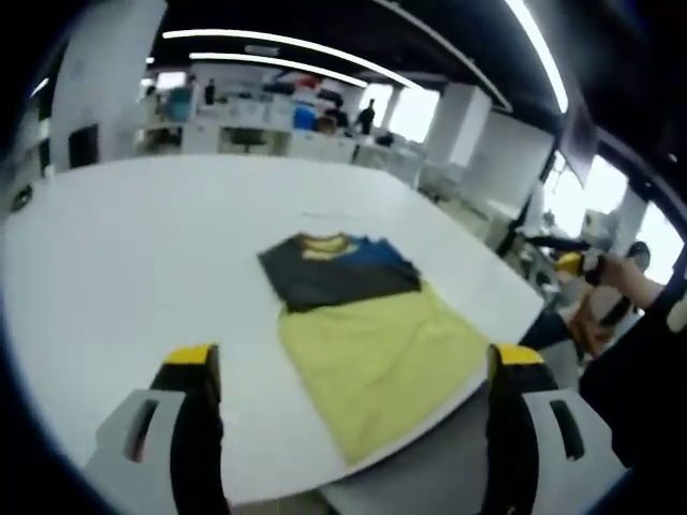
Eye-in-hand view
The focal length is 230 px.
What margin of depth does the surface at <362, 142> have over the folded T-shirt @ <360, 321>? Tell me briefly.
The gap is 232.4cm.
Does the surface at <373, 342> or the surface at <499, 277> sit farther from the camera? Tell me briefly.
I'd go with the surface at <499, 277>.
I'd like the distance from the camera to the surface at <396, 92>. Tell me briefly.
It's 492.6cm away.
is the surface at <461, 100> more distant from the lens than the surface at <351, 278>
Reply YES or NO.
YES.
